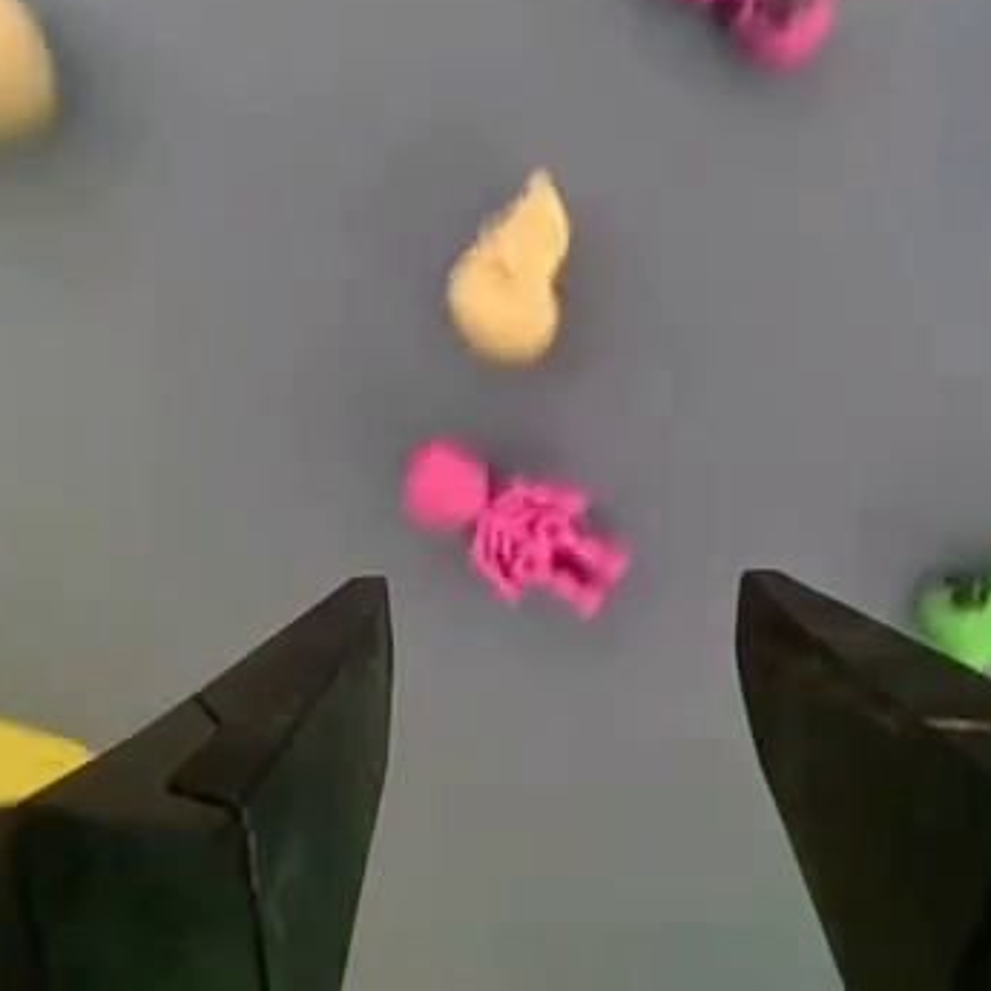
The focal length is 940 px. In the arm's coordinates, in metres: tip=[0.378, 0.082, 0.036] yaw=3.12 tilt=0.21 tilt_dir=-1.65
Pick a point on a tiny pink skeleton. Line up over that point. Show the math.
Tiny pink skeleton: pixel (538, 547)
Spot straight below the gripper: (540, 568)
Offset right in the picture ≈ 0.000 m
Offset up in the picture ≈ 0.003 m
Picture right, in the arm's axes = (cos(yaw), sin(yaw)) = (cos(3.12), sin(3.12)) = (-1.000, 0.022)
Picture up, in the arm's axes = (-sin(yaw), cos(yaw)) = (-0.022, -1.000)
Move = offset right × picture right + offset up × picture up = 0.000 × (-1.000, 0.022) + 0.003 × (-0.022, -1.000) = (0.000, -0.003) m
Goal = tip + move = (0.378, 0.082) + (0.000, -0.003) = (0.378, 0.079) m
Length of the move = √(0.000² + (-0.003)²) = 0.003 m
Lined up before moving (within 0.02 m)? 0.003 < 0.02, so yes
